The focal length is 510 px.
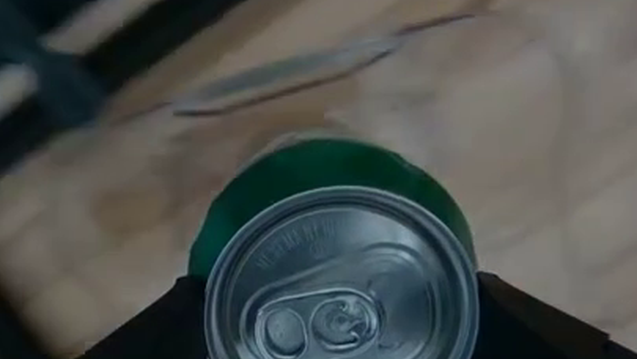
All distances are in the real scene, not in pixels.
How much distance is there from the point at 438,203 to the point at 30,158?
0.770 feet

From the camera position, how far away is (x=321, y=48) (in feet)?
0.853

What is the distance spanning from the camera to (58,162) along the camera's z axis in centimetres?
25.5

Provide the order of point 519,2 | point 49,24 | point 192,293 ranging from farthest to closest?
point 519,2, point 49,24, point 192,293

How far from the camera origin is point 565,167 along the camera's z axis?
27.0cm

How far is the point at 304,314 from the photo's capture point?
9.4 cm

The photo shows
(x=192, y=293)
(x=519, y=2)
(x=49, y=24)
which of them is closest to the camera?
(x=192, y=293)

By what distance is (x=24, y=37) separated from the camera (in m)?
0.208

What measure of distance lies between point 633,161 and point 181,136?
9.06 inches

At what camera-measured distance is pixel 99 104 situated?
21.6 centimetres

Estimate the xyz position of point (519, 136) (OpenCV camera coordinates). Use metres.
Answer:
(0.101, -0.021, 0.268)

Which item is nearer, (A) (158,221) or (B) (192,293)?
(B) (192,293)

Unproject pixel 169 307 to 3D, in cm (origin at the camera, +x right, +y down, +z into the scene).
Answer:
(-2.6, 2.2, 8.4)

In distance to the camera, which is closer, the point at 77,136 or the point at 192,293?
the point at 192,293

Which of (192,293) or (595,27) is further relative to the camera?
(595,27)

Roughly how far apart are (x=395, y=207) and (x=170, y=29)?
0.644ft

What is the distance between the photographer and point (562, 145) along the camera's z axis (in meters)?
0.270

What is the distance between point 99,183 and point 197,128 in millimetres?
59

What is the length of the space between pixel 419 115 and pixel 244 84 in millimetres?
89

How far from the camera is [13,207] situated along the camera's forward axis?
10.03 inches

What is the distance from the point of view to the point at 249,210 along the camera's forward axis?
9.4cm

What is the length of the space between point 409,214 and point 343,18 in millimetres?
189

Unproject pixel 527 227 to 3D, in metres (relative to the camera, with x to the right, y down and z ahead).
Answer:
(0.107, 0.025, 0.271)
